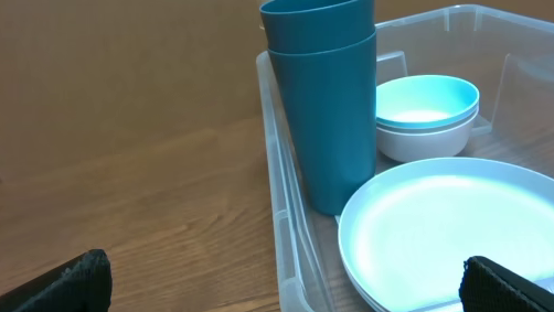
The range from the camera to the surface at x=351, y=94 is 0.276 meters.
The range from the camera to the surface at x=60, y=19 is 0.512 meters.
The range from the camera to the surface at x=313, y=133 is 0.298 meters.
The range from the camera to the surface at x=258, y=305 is 0.294 meters.
